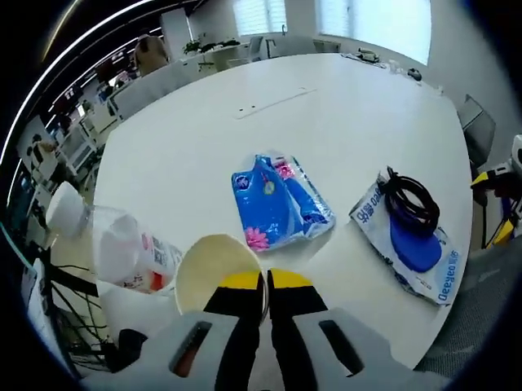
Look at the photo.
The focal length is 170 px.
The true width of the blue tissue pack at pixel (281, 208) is 10.8 centimetres.
